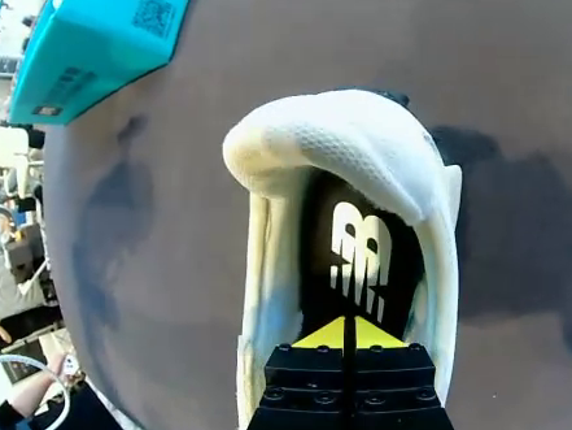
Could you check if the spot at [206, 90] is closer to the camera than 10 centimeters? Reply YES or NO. NO
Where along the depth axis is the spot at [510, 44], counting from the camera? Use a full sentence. The depth of the spot at [510, 44] is 10.4 centimeters.
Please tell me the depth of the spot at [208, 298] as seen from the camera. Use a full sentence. From the viewpoint of this photo, the spot at [208, 298] is 22.7 centimeters away.
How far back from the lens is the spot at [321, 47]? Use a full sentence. Looking through the camera, the spot at [321, 47] is about 16.1 centimeters away.
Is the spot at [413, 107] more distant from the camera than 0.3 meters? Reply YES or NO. NO
